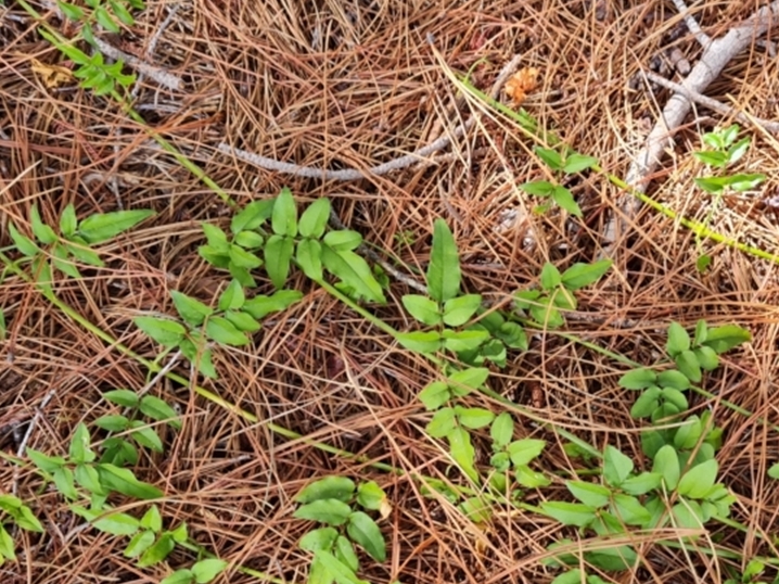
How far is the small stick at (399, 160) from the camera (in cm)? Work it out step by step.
Edges: (218, 151), (522, 59)
Real size ~ 18.6 cm
Size in pixels = sqrt((522 - 218)**2 + (151 - 59)**2) = 318 px
Focal length ~ 1080 px
Depth = focal length * real size / size in pixels = 1080 * 18.6 / 318 = 63.2 cm
